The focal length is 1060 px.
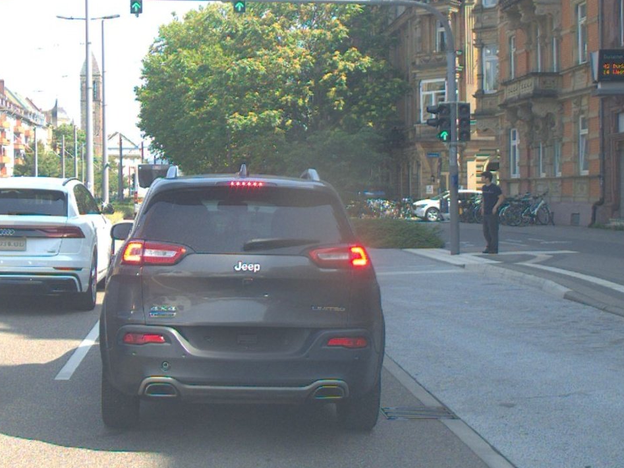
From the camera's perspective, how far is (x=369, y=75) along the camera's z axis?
68.2m

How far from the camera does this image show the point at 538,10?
39882 mm

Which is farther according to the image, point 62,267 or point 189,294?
point 62,267

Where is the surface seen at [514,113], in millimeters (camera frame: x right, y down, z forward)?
(8045, -4605, 43351)

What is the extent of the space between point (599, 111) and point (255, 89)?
36386 millimetres

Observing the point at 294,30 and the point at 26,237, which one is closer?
the point at 26,237

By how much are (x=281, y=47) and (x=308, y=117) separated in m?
6.19

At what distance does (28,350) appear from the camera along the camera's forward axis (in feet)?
33.4

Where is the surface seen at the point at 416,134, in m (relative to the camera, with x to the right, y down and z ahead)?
(6.04, -5.53, 62.34)

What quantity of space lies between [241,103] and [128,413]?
5945 cm

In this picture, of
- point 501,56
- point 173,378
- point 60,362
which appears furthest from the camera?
point 501,56

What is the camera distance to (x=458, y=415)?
7.68 meters

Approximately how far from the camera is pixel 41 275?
12.6 metres

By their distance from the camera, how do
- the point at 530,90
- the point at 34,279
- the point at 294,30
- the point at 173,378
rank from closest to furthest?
the point at 173,378 → the point at 34,279 → the point at 530,90 → the point at 294,30

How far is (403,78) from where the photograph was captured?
68.8 m

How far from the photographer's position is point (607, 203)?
118 feet

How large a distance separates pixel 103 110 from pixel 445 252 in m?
33.4

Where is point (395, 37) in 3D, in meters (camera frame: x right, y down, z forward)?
(5.35, -12.12, 69.15)

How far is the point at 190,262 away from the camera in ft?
20.6

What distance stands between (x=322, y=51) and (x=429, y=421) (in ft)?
185

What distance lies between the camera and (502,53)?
4695 cm

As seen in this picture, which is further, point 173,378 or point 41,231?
point 41,231

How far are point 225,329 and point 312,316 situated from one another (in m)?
0.52
